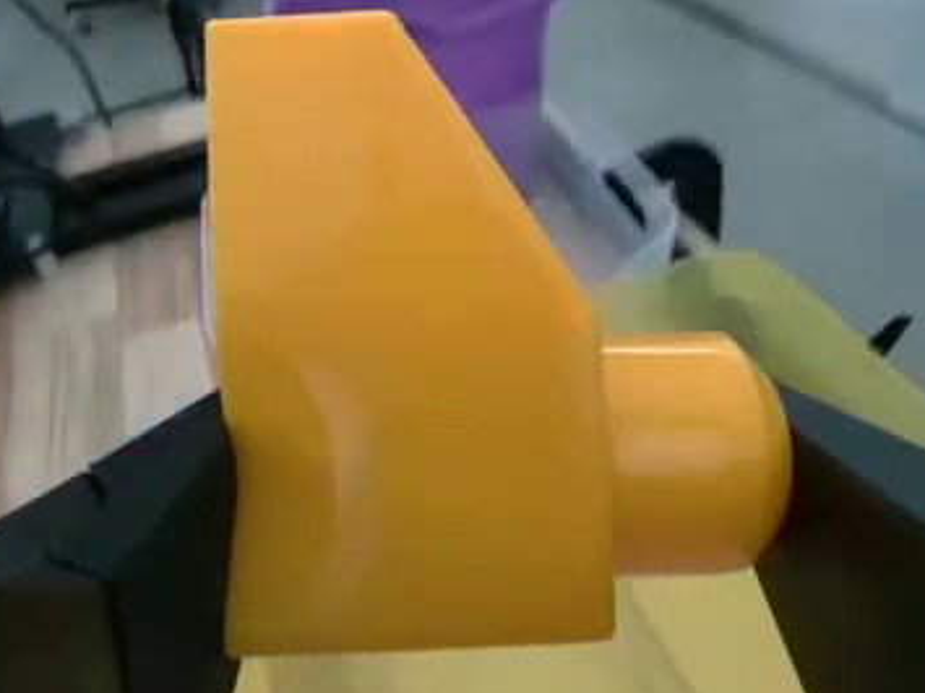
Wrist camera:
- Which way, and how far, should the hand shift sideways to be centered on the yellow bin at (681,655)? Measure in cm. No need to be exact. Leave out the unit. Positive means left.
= -7
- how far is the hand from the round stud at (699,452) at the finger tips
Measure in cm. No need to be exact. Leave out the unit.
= 3
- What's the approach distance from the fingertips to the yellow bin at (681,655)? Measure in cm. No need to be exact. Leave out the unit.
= 12
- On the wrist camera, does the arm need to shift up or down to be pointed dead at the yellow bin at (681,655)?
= down
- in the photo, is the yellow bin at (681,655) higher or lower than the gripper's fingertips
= lower
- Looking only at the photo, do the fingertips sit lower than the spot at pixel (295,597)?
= no
